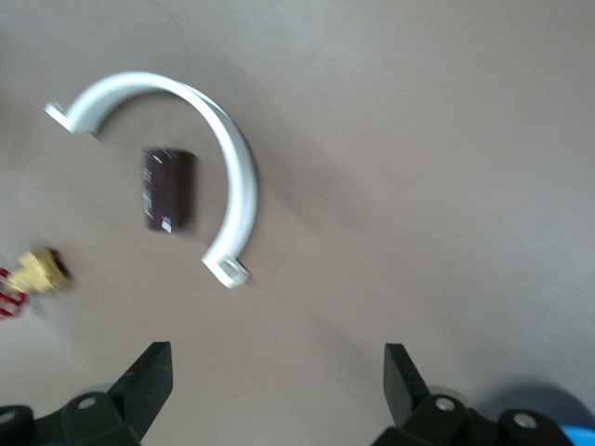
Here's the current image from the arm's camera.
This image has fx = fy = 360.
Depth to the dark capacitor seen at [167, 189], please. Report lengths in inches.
Approximately 10.4 in
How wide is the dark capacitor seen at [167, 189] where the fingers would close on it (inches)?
Approximately 1.4 in
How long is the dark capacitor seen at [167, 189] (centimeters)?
Approximately 6.1 cm
